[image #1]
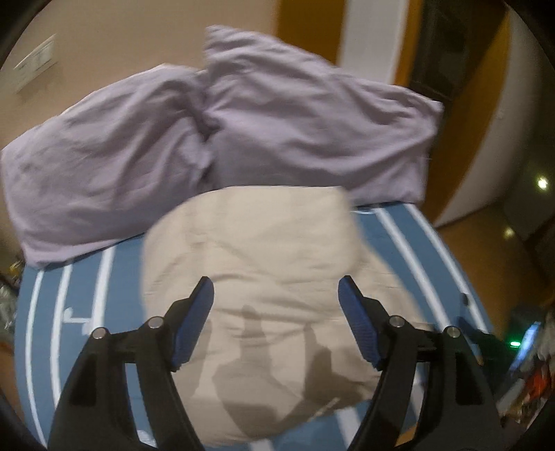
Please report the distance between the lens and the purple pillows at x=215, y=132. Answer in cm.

36.5cm

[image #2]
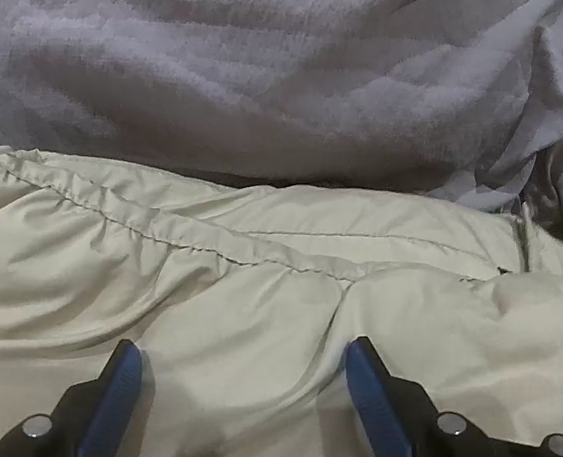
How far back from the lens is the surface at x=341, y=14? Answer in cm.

13.9cm

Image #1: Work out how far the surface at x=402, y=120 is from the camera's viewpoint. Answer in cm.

40.4cm

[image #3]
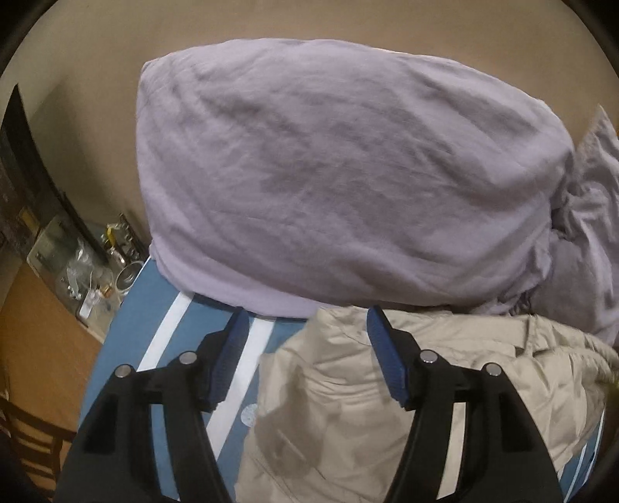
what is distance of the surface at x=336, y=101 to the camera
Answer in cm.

15.3cm

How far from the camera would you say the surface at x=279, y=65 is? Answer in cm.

14.9cm

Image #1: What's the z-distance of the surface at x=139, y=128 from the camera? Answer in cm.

27.8cm

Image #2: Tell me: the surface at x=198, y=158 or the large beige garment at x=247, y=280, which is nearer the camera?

the large beige garment at x=247, y=280

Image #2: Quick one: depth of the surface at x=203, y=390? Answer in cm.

11.3cm

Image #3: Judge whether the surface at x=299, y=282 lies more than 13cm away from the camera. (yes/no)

yes

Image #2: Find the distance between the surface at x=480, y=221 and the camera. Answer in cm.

18.4cm

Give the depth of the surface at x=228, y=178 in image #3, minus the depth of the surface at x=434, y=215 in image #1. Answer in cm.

-93.4cm

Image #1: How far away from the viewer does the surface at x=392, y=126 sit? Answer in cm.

40.8cm

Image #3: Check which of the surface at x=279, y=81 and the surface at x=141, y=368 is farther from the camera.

the surface at x=141, y=368

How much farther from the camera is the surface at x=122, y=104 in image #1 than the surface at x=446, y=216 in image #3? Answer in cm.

5.7cm

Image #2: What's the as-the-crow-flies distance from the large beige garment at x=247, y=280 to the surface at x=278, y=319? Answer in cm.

1.7cm

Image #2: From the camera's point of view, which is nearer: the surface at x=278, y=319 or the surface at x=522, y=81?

the surface at x=278, y=319

